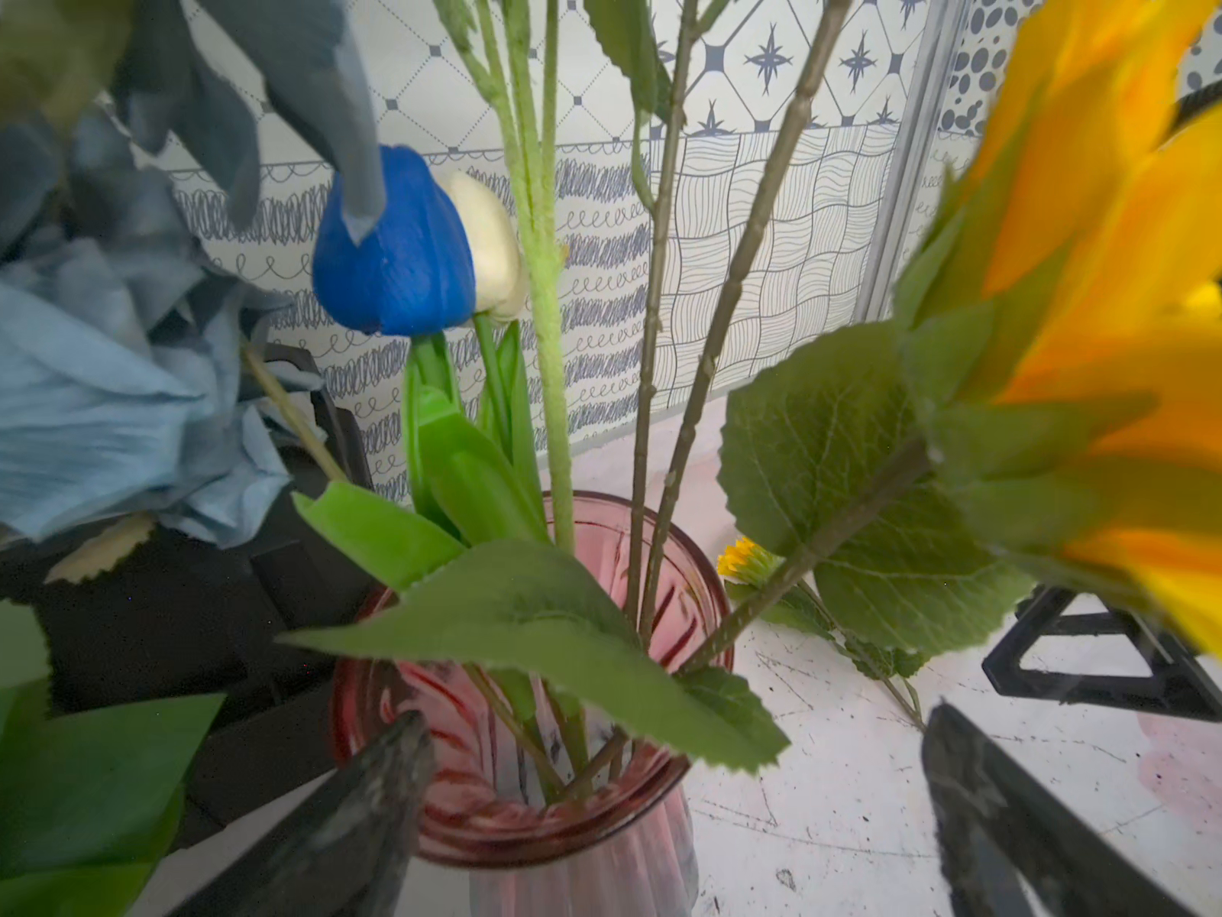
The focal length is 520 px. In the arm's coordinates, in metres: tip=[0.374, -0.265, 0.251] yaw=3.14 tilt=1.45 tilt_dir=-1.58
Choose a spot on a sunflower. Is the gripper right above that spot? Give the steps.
Sunflower: at (1117, 348)
Spot straight below the gripper: (676, 797)
Offset right in the picture ≈ 0.038 m
Offset up in the picture ≈ -0.009 m (as if seen from straight overhead; perspective puts the point's pixel above the landing spot)
Picture right, in the arm's axes = (cos(yaw), sin(yaw)) = (cos(3.14), sin(3.14)) = (-1.000, 0.002)
Picture up, in the arm's axes = (-sin(yaw), cos(yaw)) = (-0.002, -1.000)
Move = offset right × picture right + offset up × picture up = 0.038 × (-1.000, 0.002) + (-0.009) × (-0.002, -1.000) = (-0.038, 0.009) m
Target = tip + move = (0.374, -0.265) + (-0.038, 0.009) = (0.336, -0.256) m
Length of the move = √((-0.038)² + 0.009²) = 0.039 m
Lined up (within 0.02 m)? 0.039 ≥ 0.02, so no
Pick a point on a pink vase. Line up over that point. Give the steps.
Pink vase: at (623, 867)
Spot straight below the gripper: (676, 797)
Offset right in the picture ≈ -0.015 m
Offset up in the picture ≈ 0.015 m (as if seen from straight overhead; perspective puts the point's pixel below the landing spot)
Picture right, in the arm's axes = (cos(yaw), sin(yaw)) = (cos(3.14), sin(3.14)) = (-1.000, 0.002)
Picture up, in the arm's axes = (-sin(yaw), cos(yaw)) = (-0.002, -1.000)
Move = offset right × picture right + offset up × picture up = -0.015 × (-1.000, 0.002) + 0.015 × (-0.002, -1.000) = (0.015, -0.015) m
Target = tip + move = (0.374, -0.265) + (0.015, -0.015) = (0.389, -0.280) m
Length of the move = √(0.015² + (-0.015)²) = 0.021 m
Lined up before moving (within 0.02 m)? 0.021 ≥ 0.02, so no
